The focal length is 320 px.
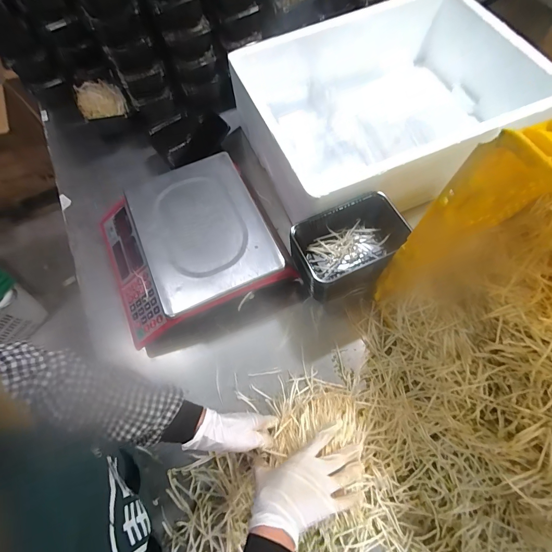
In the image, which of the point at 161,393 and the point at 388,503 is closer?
the point at 161,393

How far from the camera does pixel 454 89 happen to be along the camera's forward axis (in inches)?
33.53

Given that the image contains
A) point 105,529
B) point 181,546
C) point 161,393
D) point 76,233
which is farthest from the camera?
point 76,233

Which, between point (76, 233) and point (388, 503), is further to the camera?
point (76, 233)

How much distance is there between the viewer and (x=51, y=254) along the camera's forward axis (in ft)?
6.027

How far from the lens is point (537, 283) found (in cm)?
45.1

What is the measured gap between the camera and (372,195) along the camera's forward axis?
1.865 feet

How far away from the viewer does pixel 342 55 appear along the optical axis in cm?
77.9

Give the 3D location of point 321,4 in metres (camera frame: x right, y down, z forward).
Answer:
(0.113, -0.675, 0.808)

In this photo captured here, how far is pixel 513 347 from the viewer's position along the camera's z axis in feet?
1.495

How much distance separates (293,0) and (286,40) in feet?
0.512

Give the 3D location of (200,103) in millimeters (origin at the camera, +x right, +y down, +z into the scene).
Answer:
(-201, -462, 868)

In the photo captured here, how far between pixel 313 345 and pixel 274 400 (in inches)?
4.84

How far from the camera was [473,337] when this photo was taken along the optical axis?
505 mm

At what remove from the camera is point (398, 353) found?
0.573 meters

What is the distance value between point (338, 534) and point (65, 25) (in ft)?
3.941

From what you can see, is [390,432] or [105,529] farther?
[390,432]

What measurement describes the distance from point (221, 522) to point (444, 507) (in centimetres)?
34.5

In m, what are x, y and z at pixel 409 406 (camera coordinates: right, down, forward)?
(0.222, 0.217, 0.541)

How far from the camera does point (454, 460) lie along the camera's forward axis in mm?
505

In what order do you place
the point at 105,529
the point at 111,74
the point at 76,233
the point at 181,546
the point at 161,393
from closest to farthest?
the point at 105,529, the point at 161,393, the point at 181,546, the point at 76,233, the point at 111,74

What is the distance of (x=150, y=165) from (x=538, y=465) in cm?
94.6

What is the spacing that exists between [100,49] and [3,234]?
1.439 m
